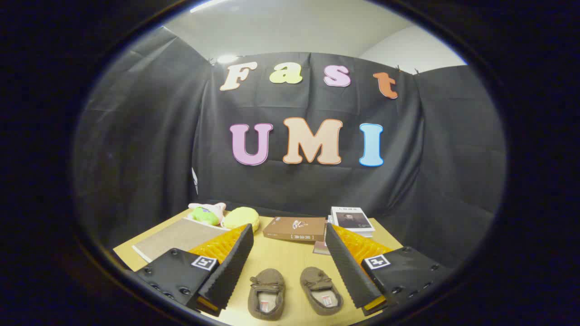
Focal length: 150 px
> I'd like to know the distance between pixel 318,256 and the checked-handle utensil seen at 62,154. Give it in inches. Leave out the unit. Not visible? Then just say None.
None
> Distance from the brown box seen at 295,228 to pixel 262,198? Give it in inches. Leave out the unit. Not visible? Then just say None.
17.7
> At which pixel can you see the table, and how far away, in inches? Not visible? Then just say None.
280,257, 17.3 inches
